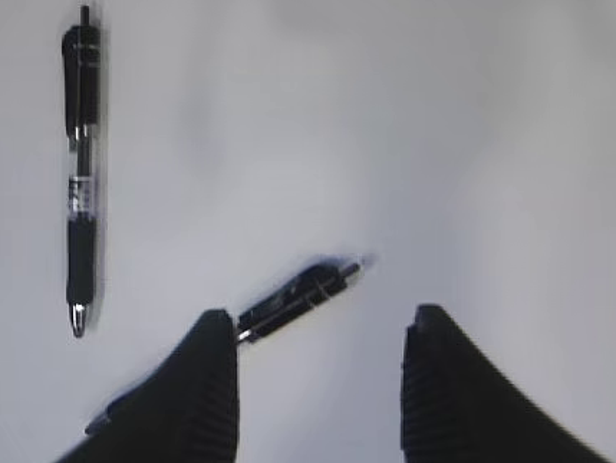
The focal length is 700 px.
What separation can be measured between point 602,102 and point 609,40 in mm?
23

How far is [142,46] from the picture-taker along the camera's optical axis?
0.30 metres

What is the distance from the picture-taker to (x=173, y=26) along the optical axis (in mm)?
297

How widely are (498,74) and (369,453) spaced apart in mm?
166

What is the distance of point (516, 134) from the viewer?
0.27m

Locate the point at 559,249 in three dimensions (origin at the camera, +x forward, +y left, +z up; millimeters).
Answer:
(275, -98, -7)

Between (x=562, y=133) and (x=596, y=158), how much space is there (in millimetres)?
16

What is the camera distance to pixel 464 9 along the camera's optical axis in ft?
0.88

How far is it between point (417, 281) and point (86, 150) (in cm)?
15.2

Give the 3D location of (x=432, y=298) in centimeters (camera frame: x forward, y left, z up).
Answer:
(28.9, -5.1, -2.7)

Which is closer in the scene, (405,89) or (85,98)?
(405,89)

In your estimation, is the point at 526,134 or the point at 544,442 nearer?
the point at 544,442

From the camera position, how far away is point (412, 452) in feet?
0.37

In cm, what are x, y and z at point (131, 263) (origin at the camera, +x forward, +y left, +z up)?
(31.8, 7.9, -1.4)

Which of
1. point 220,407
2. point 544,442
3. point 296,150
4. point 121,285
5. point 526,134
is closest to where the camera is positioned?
point 544,442

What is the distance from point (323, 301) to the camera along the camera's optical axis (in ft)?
0.97

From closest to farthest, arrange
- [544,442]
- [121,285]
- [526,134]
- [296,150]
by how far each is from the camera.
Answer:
[544,442], [526,134], [296,150], [121,285]

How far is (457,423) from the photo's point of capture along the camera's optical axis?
0.09 metres

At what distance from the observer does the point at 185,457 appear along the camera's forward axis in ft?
0.27

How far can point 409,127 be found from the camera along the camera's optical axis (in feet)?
0.92

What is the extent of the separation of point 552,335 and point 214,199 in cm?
14.9

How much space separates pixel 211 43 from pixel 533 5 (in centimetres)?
13.1
